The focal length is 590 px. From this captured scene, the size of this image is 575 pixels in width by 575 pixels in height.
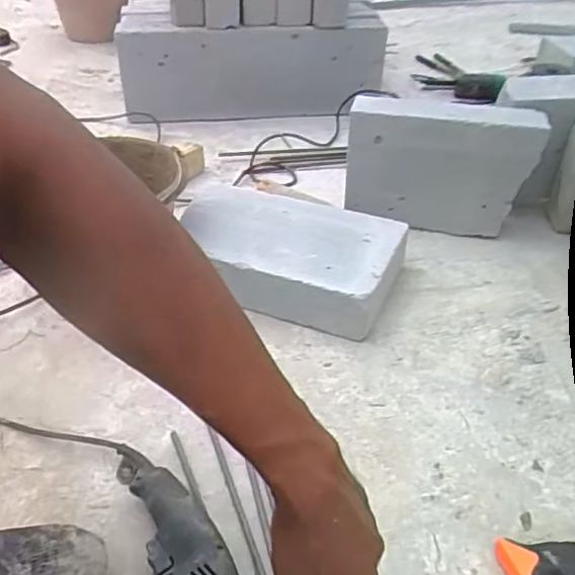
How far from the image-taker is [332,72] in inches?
50.53

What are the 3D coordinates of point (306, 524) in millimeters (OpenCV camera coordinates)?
(12, 148, 369)

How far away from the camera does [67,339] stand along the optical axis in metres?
0.78

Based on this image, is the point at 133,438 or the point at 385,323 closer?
the point at 133,438

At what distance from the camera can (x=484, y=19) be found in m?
1.95

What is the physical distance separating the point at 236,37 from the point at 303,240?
0.62 meters

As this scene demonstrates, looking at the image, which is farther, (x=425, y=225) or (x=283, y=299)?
(x=425, y=225)

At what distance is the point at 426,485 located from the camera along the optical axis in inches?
24.04

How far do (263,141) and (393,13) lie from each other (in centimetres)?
103.8

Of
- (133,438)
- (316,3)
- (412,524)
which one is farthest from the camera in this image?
(316,3)

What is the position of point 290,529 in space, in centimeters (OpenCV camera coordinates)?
(0.2, 15.0, 36.5)

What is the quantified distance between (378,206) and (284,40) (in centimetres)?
50.1

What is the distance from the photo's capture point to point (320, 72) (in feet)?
4.21

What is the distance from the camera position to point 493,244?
37.28 inches

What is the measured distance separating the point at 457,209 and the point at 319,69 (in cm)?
52.4

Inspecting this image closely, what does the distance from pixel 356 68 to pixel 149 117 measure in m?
0.47

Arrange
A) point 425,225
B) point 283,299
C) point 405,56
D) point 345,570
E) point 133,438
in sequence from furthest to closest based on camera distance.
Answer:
point 405,56, point 425,225, point 283,299, point 133,438, point 345,570

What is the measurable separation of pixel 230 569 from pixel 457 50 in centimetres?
160.2

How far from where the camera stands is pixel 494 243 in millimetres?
946

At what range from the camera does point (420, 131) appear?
0.89 m

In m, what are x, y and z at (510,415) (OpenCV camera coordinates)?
(0.258, 0.148, 0.682)

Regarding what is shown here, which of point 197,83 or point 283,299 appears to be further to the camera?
point 197,83

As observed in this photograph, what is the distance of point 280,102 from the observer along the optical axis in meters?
1.31
